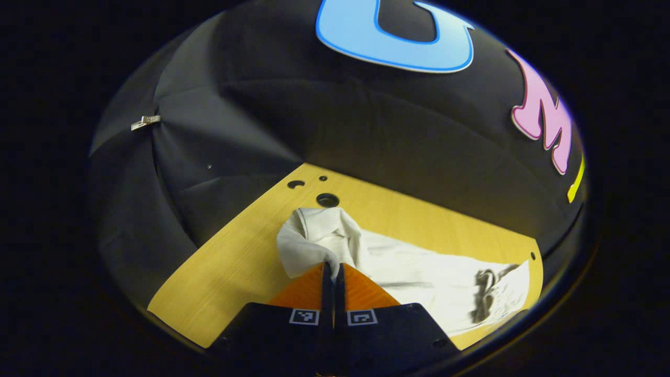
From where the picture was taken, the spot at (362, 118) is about 30.2 cm away.
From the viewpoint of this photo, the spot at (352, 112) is 29.9 cm away.
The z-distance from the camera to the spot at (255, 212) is 32.9 cm.
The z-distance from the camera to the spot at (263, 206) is 34.9 cm.
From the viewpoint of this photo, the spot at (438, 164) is 30.5 cm away.
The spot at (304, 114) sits 33.9 cm from the camera.
